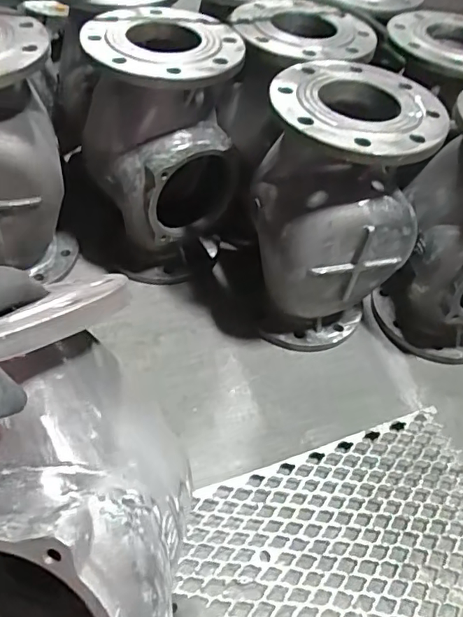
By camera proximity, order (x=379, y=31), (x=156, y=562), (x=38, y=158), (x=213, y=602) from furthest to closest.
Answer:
(x=379, y=31) → (x=38, y=158) → (x=213, y=602) → (x=156, y=562)

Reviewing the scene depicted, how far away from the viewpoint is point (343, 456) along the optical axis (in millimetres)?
706

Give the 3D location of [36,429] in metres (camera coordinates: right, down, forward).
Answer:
(-0.130, 0.080, 0.344)

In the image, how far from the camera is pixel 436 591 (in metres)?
0.623

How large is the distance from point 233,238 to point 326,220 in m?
0.354

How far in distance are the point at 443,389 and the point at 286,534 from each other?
13.45 inches

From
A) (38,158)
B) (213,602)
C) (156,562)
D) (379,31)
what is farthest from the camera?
(379,31)

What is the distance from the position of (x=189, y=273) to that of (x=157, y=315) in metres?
0.101

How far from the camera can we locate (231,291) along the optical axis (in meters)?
0.889

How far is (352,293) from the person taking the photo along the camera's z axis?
72.7 centimetres

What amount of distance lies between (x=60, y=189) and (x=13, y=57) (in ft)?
0.565

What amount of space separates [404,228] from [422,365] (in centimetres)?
27.0

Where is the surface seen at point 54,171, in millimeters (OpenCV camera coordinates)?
(-238, -185, 692)

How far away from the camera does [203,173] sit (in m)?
0.838

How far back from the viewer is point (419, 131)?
58.6cm

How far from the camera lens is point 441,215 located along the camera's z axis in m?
0.713

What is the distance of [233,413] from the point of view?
2.459 ft

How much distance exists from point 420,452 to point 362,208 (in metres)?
0.351

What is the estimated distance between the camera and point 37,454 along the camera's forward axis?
0.346m

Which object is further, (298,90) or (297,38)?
(297,38)

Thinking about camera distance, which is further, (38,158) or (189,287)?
(189,287)

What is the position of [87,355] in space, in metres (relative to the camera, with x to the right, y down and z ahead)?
(-0.108, 0.035, 0.386)

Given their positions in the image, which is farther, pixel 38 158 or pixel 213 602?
pixel 38 158
